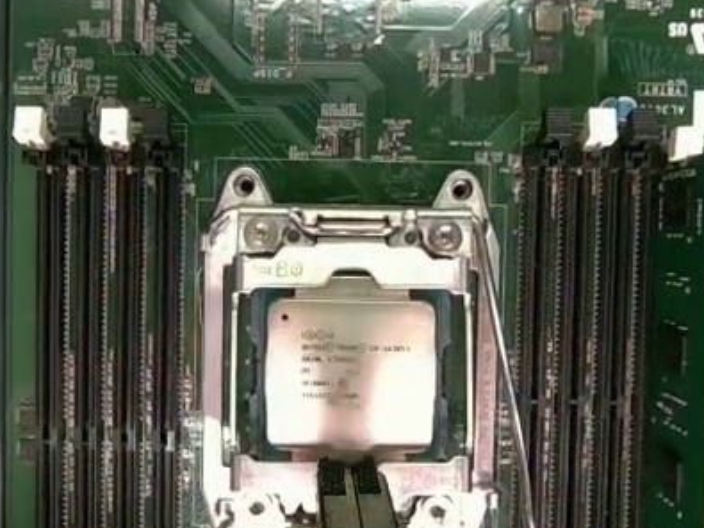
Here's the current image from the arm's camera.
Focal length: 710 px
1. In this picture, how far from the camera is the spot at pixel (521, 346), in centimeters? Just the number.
19
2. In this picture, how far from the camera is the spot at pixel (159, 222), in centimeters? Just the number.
18
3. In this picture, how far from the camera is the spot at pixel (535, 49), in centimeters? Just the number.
19
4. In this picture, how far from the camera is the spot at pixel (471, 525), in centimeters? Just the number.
19
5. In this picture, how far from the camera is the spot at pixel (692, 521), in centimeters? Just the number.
17
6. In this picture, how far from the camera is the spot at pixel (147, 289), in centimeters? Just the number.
18
